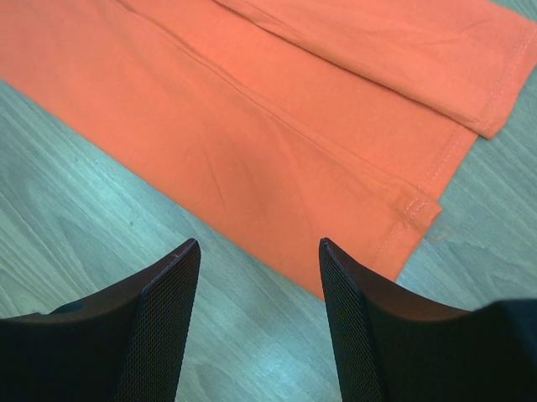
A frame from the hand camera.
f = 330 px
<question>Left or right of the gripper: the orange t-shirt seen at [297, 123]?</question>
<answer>From what I can see, right.</answer>
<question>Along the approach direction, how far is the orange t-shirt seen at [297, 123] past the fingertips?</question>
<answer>Looks like 12.5 cm.</answer>
